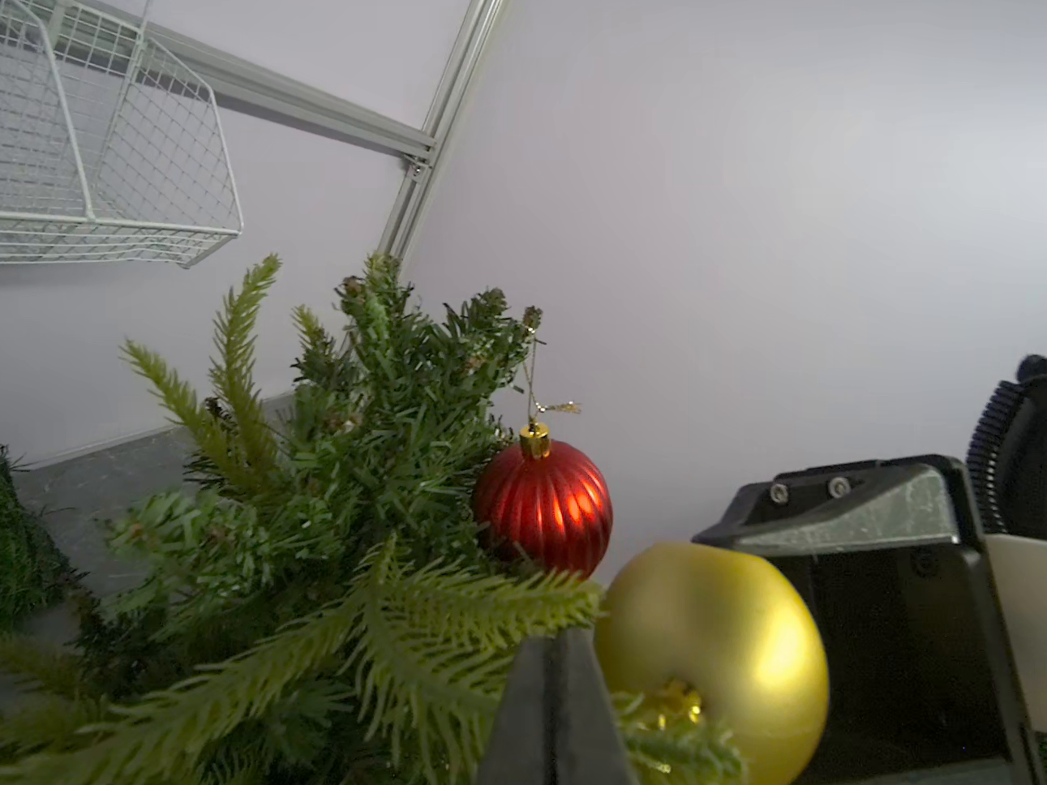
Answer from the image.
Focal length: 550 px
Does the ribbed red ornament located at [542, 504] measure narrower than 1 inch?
No
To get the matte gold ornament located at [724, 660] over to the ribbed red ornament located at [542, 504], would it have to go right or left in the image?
Left
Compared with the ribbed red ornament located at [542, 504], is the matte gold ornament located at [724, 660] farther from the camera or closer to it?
Closer
